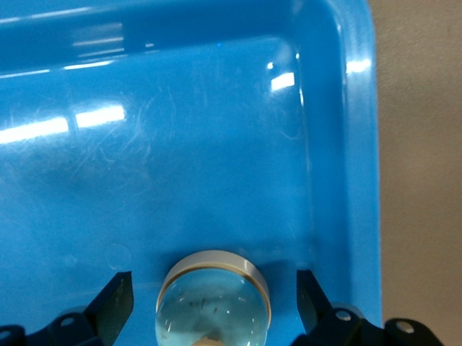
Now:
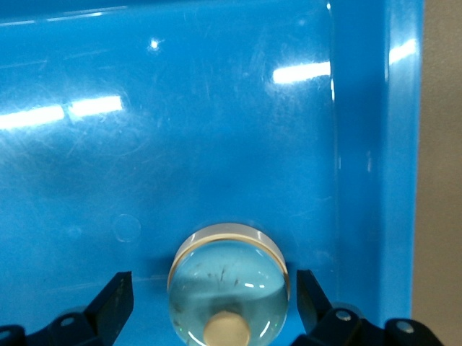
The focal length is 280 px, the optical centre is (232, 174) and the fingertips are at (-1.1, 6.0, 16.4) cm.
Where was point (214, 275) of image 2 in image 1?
[196, 304]
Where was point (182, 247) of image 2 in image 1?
[172, 272]
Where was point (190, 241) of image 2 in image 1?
[178, 266]
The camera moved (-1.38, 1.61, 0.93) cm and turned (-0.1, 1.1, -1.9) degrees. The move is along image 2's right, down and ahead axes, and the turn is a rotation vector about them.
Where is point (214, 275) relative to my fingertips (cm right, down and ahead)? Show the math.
In image 1: (196, 304)
Lens distortion: small
With the camera's turn undone = (196, 304) rotated by (0.1, -1.1, 1.9) degrees = (186, 302)
Disparity in x = 186 - 214 = -28 px
Pixels from centre = 186 - 232 = -46 px
Depth = (focal length × move right - pixels from centre × move ahead) / disparity = (280 × (-1.38) - (-46) × 0.93) / (-28) = (-386.4 - (-42.78)) / (-28) = -343.62 / (-28) = 12.3 cm
Right of the camera = (x - centre x) × depth / focal length = (214 - 232) × 12.3 / 280 = -0.8 cm
Down from the camera = (y - centre y) × depth / focal length = (275 - 174) × 12.3 / 280 = 4.4 cm
From the fingertips = (right, down, depth) - fingertips = (-0.8, 4.4, 12.3) - (-1.1, 6.0, 16.4) = (0.3, -1.6, -4.1) cm
Between the fingers? no
